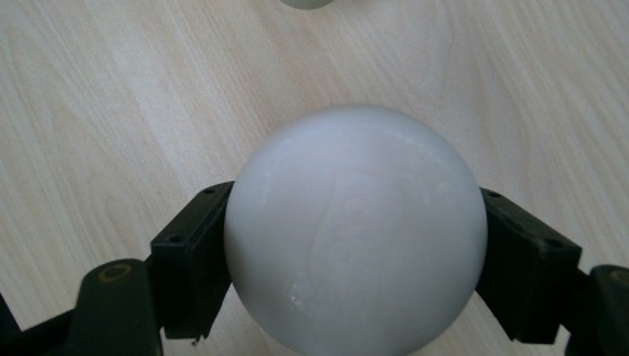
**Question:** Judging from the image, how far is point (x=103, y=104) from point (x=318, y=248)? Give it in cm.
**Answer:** 14.5 cm

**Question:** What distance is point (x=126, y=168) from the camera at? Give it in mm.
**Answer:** 158 mm

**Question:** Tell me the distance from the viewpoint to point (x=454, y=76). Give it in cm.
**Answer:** 15.5 cm

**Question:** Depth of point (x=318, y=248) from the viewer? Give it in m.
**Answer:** 0.069 m

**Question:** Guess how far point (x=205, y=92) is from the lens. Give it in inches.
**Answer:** 6.1 in

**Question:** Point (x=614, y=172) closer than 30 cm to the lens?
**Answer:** yes

